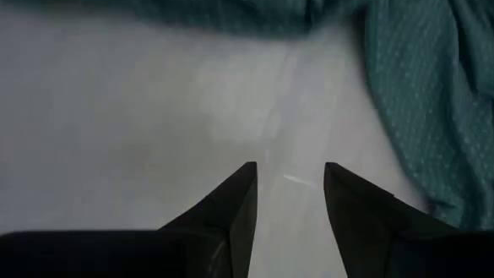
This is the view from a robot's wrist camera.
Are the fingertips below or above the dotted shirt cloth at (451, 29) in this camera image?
Below.
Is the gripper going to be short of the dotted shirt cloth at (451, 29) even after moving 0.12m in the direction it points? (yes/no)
Yes.
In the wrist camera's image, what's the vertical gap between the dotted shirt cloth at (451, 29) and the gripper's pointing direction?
0.057m up.
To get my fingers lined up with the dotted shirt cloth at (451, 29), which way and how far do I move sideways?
0.156m to the right.
